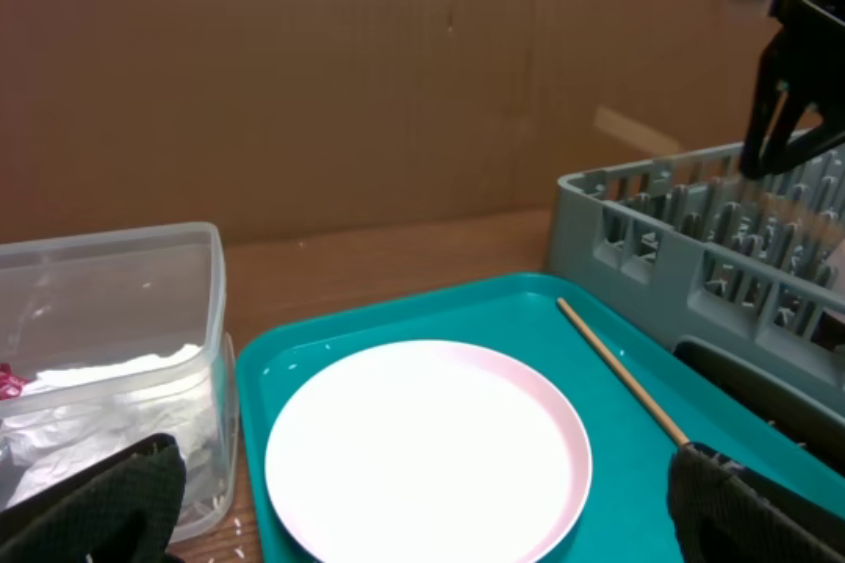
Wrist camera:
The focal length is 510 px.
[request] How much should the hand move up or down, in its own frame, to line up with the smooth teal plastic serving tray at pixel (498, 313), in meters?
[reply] 0.151 down
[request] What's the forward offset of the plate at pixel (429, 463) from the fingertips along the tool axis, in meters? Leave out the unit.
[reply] 0.153
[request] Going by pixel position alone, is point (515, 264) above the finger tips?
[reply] yes
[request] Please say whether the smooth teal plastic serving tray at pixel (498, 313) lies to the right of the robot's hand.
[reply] yes
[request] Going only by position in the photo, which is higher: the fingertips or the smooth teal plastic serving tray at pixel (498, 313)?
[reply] the smooth teal plastic serving tray at pixel (498, 313)
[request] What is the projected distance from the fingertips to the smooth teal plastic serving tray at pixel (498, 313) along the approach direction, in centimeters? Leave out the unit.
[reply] 32.3
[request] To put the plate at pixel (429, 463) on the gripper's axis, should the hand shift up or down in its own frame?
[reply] down
